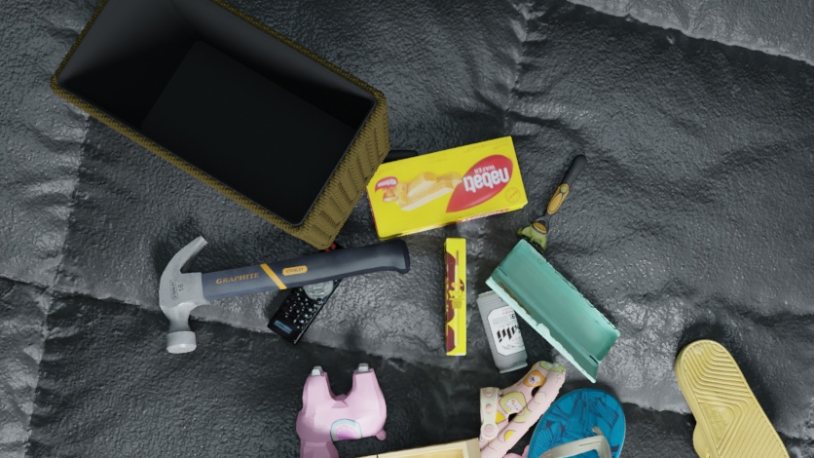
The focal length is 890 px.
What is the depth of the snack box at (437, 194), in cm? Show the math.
Edges: (370, 205), (520, 170)
True size ≈ 20.1 cm
Apparent size = sqrt((520 - 370)^2 + (205 - 170)^2) = 154 px
Depth = focal length * true size / apparent size = 890 * 20.1 / 154 = 116.2 cm
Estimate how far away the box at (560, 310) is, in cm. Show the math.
Edges: (503, 258), (604, 358)
True size ≈ 18.2 cm
Apparent size = sqrt((604 - 503)^2 + (358 - 258)^2) = 142 px
Depth = focal length * true size / apparent size = 890 * 18.2 / 142 = 114.1 cm
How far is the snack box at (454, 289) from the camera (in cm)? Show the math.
Edges: (455, 237), (455, 356)
True size ≈ 15.3 cm
Apparent size = 356 - 237 = 119 px
Depth = focal length * true size / apparent size = 890 * 15.3 / 119 = 114.4 cm
